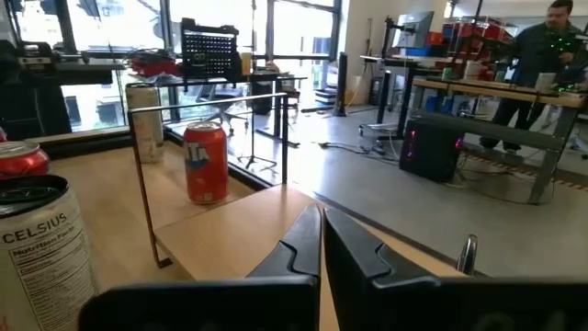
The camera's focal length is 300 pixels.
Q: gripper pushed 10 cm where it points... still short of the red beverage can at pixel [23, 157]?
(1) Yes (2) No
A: (1)
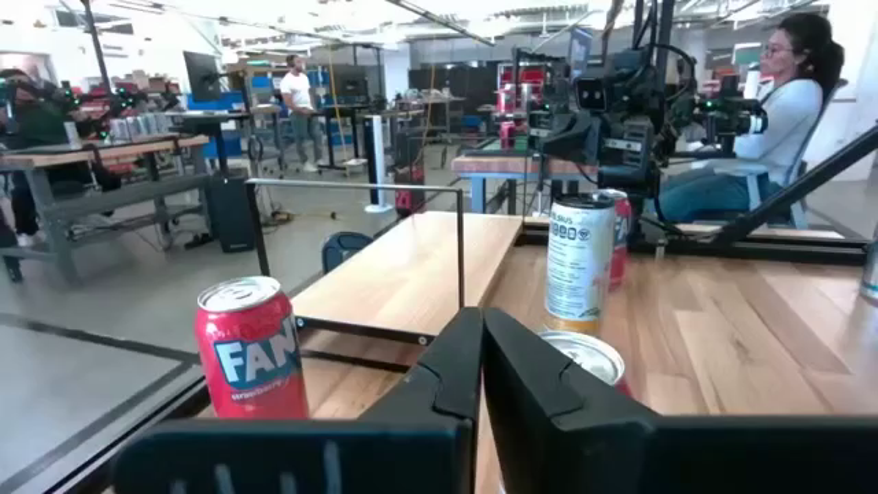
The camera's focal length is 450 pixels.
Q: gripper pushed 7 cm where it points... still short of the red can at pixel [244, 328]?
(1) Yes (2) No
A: (1)
